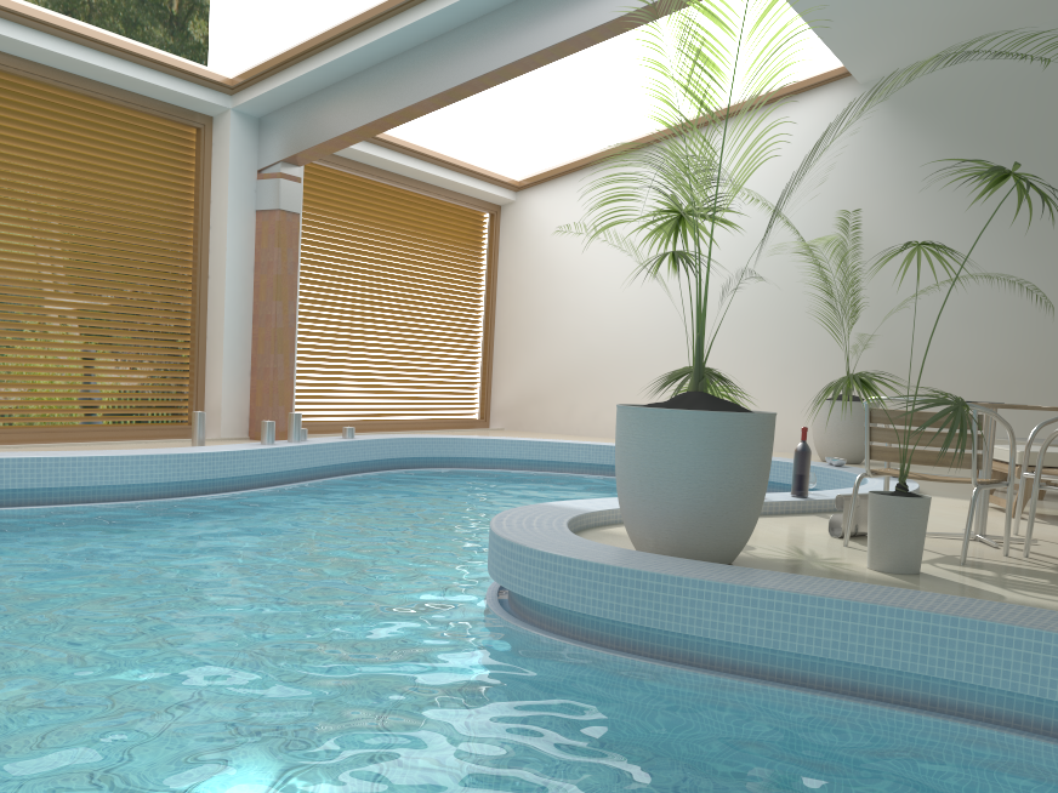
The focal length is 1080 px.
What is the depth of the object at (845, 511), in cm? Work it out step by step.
Endpoints: (841, 494), (841, 538)
Actual span ~ 23.0 cm
Span in pixels = 538 - 494 = 44 px
Distance from the camera = focal length * actual span / span in pixels = 1080 * 23.0 / 44 = 564.5 cm
